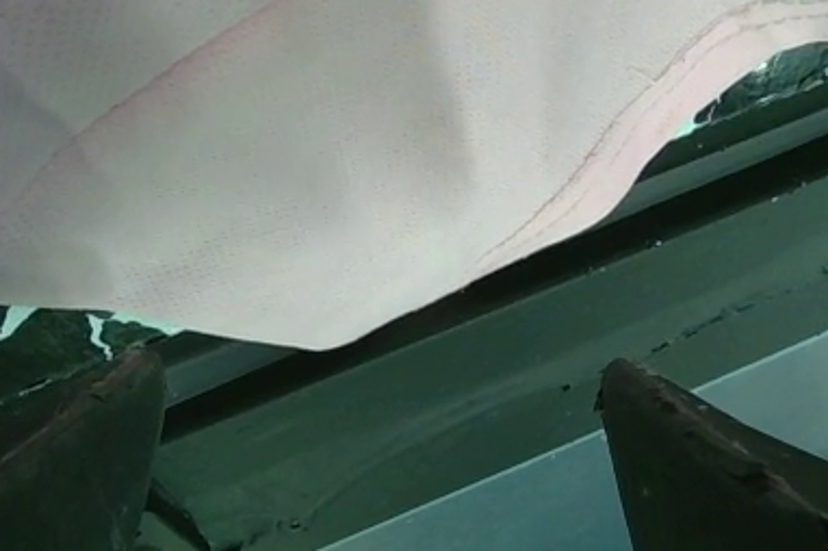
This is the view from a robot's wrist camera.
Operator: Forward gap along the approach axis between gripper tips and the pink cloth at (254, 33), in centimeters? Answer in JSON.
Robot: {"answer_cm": 2.6}
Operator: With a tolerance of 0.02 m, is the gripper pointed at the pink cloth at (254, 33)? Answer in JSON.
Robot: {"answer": false}
